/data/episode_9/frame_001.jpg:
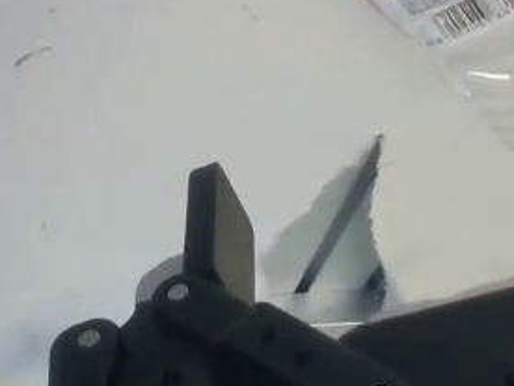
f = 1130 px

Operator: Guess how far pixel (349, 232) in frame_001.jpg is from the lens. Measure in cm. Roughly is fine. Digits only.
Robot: 56
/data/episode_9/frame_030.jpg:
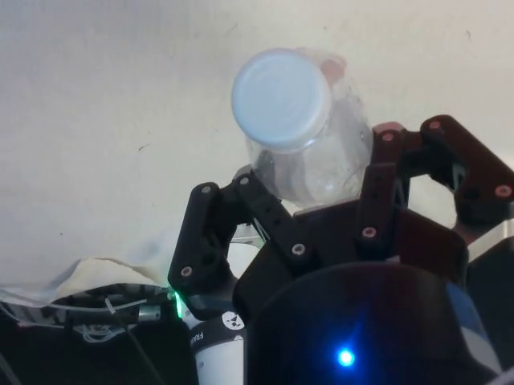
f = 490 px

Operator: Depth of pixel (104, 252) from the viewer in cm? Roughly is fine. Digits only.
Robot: 72
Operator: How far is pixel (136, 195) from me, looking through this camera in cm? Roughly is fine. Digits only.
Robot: 60
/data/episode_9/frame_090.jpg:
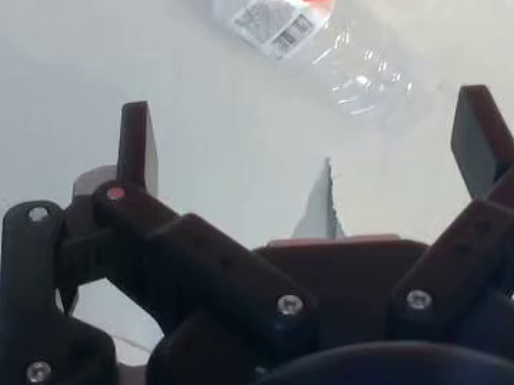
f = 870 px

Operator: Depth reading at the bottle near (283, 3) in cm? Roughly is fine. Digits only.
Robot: 53
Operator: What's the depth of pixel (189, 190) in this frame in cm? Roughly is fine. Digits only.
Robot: 72
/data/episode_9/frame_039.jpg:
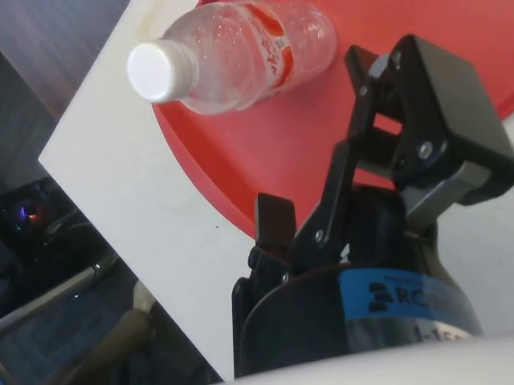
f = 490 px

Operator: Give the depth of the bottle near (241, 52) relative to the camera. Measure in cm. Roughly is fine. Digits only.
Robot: 29
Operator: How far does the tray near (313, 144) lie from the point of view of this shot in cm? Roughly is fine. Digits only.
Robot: 48
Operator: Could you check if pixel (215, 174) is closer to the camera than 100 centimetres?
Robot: yes
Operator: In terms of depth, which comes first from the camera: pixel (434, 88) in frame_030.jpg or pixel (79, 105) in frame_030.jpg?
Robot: pixel (79, 105) in frame_030.jpg
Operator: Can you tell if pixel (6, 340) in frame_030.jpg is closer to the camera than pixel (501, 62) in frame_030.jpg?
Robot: no
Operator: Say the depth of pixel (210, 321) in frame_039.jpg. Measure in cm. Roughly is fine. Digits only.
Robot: 63
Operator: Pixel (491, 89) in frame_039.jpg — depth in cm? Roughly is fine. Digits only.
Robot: 39
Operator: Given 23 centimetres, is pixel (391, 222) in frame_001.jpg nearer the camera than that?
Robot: no
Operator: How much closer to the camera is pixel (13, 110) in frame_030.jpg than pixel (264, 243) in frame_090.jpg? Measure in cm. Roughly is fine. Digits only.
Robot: 32
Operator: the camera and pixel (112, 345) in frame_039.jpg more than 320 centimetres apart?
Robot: no
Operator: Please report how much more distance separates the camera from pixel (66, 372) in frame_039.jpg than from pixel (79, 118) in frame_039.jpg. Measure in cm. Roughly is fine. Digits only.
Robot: 99
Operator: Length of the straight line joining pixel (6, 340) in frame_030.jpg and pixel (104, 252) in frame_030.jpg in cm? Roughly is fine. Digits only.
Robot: 41
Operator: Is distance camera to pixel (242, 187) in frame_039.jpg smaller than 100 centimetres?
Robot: yes
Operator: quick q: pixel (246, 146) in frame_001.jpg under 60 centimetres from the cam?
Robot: yes
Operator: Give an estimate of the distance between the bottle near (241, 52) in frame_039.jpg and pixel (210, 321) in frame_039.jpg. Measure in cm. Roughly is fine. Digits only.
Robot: 42
